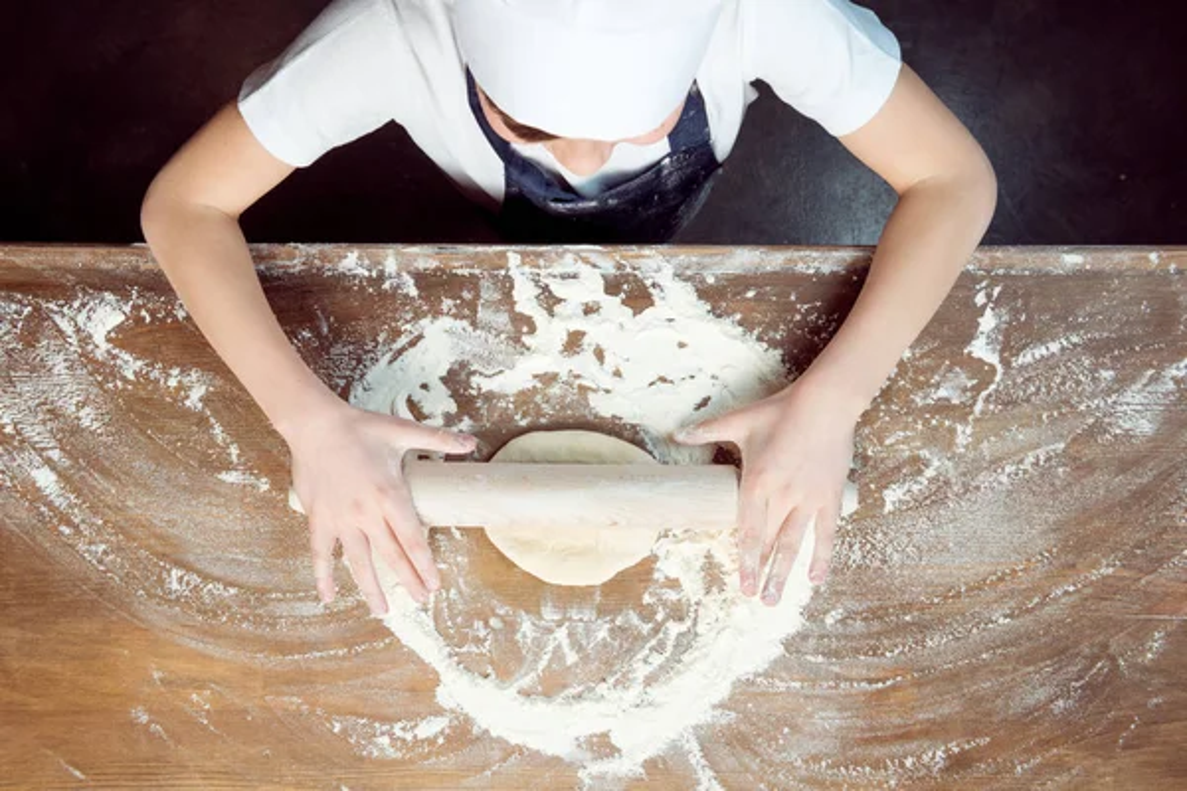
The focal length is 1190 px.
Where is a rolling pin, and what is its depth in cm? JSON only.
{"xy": [570, 495], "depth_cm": 83.1}
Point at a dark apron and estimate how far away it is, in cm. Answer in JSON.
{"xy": [612, 206], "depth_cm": 94.3}
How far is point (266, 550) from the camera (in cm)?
88.7
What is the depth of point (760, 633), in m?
0.891
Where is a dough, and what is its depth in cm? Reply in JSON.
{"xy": [582, 542], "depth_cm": 87.9}
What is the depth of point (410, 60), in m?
0.843
